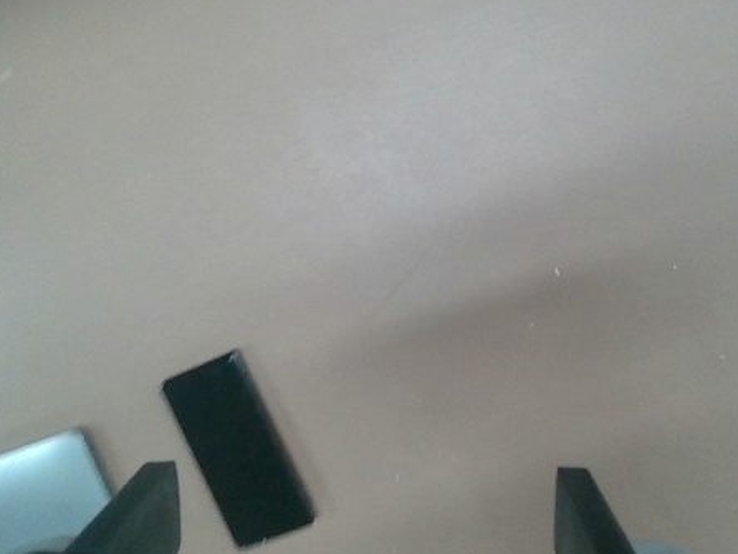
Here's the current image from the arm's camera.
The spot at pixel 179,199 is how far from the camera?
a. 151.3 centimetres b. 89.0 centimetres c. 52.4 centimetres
c
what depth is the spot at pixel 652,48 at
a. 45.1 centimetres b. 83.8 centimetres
a
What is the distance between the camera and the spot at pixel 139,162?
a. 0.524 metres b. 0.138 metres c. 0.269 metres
a
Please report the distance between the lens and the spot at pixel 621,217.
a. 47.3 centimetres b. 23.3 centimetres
a
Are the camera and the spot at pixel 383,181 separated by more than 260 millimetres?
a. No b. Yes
b
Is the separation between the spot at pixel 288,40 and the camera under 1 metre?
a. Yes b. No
a
